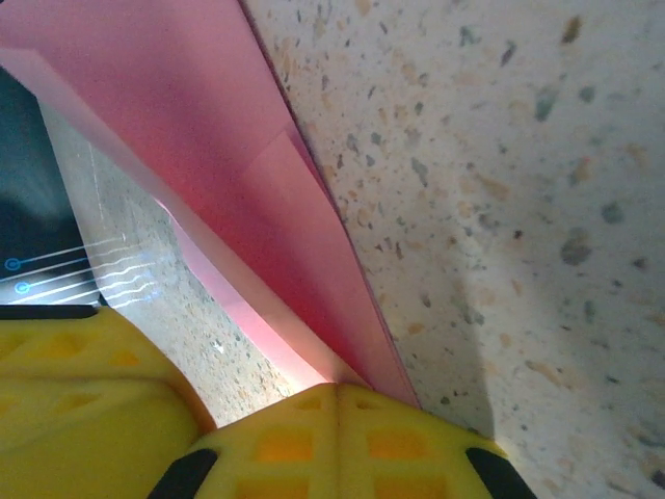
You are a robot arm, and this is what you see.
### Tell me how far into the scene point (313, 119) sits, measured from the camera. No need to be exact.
8 cm

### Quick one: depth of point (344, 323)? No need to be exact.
8 cm

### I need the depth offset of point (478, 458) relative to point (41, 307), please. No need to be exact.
-3 cm

